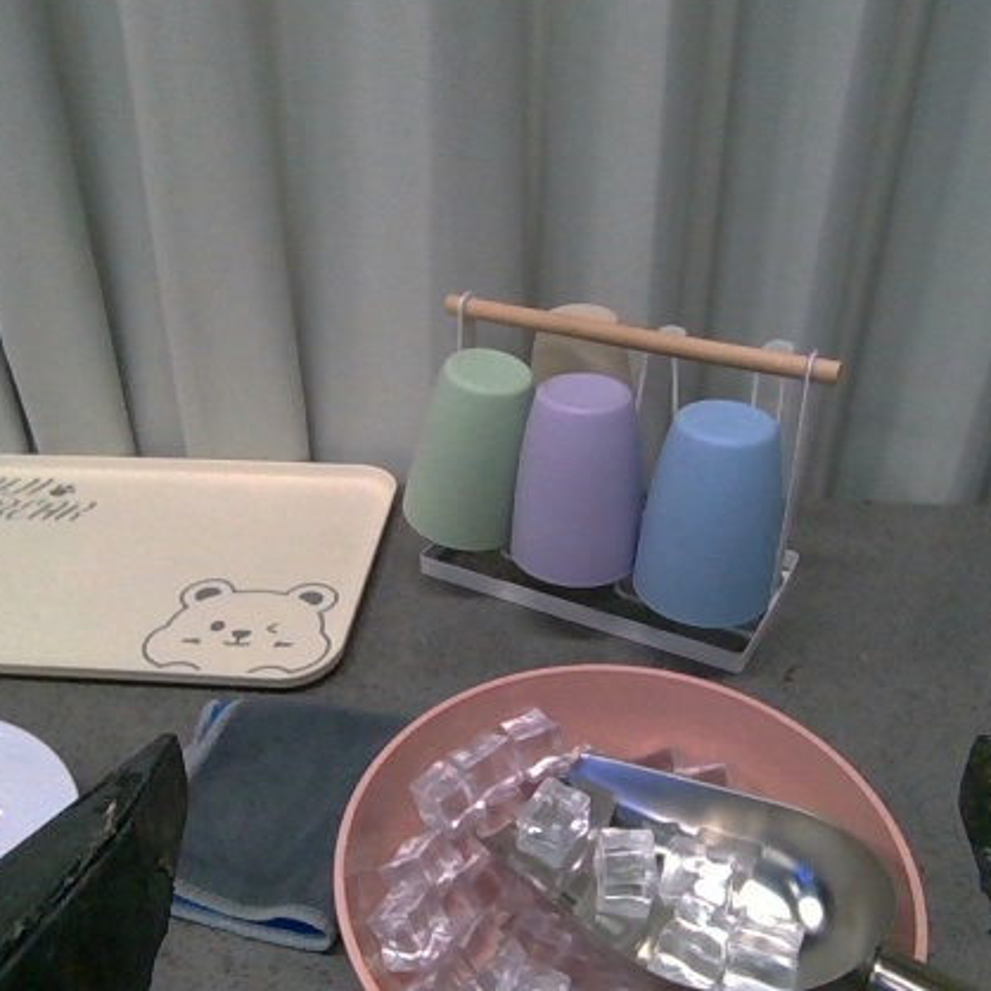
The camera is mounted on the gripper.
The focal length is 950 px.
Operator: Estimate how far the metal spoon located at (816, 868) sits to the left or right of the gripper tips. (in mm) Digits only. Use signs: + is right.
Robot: +106
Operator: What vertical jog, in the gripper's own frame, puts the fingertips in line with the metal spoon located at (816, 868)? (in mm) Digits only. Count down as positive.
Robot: +183
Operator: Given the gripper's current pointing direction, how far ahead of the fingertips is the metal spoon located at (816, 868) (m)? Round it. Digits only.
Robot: 0.14
